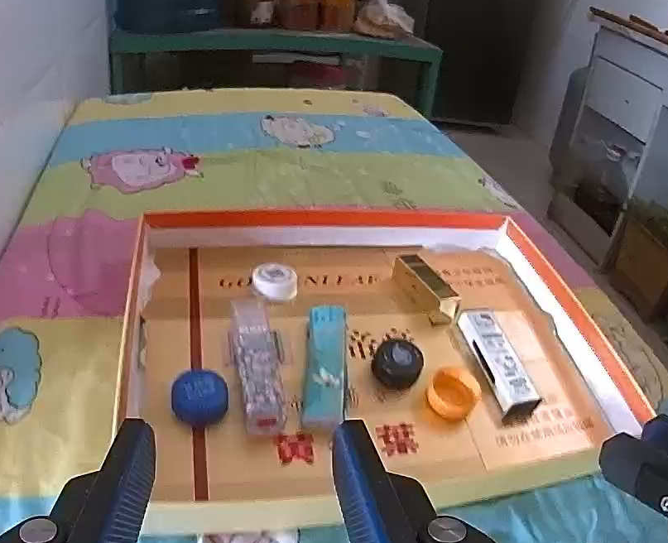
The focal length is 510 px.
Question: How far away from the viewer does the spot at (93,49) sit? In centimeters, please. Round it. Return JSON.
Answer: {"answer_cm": 79}

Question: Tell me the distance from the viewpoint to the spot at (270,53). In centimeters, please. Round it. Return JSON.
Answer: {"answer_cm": 186}

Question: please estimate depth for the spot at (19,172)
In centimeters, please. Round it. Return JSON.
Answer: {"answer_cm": 41}

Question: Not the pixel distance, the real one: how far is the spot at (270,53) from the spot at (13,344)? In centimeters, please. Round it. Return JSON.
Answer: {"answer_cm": 183}

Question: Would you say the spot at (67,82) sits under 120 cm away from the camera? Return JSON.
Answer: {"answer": true}

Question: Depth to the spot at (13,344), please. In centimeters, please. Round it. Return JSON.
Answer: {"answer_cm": 27}

